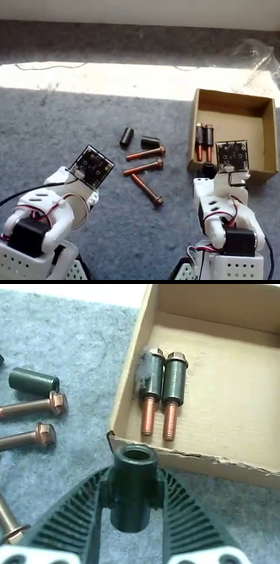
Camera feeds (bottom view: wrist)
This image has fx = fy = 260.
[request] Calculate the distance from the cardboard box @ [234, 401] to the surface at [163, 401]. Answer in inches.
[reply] ~2.5 inches
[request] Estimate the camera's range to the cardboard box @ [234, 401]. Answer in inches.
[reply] ~8.6 inches
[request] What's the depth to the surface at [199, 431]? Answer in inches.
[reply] ~8.2 inches
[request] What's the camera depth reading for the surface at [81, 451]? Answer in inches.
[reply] ~7.9 inches
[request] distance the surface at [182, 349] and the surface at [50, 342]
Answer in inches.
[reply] ~4.7 inches
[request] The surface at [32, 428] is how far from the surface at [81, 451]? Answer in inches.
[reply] ~1.7 inches
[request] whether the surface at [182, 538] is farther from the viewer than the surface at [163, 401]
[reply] No
